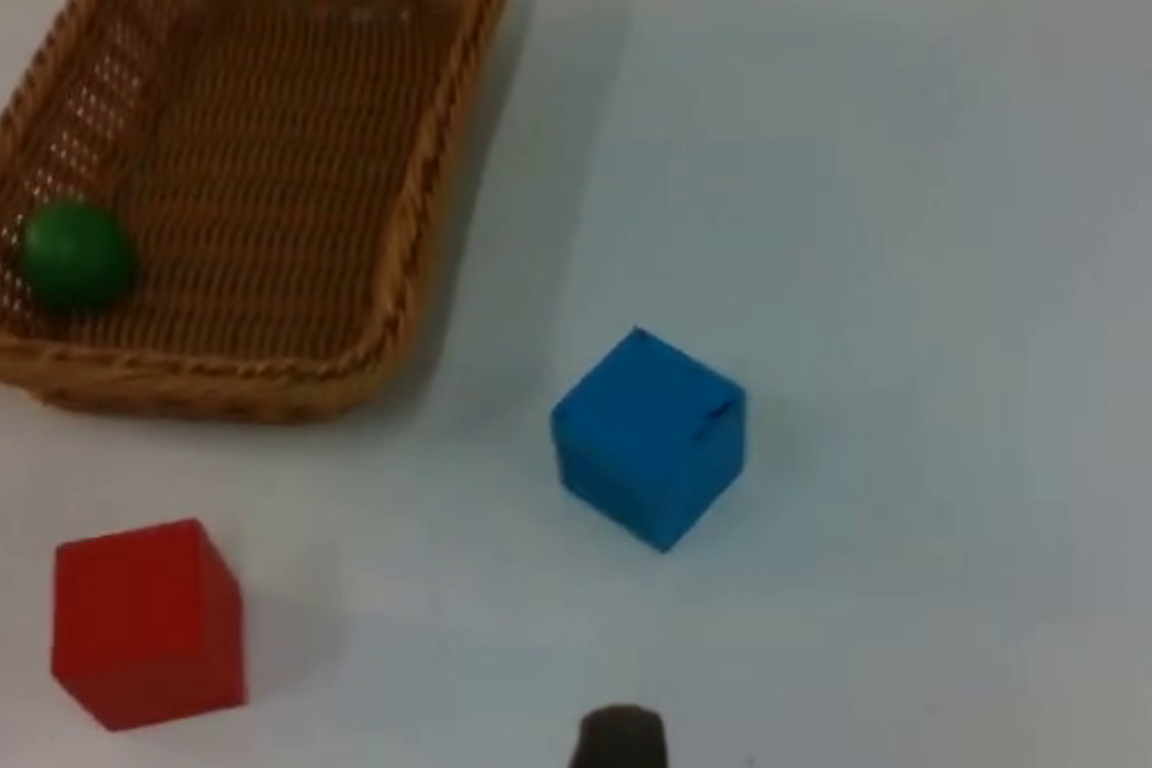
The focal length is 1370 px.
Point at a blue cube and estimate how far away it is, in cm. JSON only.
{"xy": [647, 434], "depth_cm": 46.3}
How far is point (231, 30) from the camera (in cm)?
67.3
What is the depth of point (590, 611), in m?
0.480
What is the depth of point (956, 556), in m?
0.482
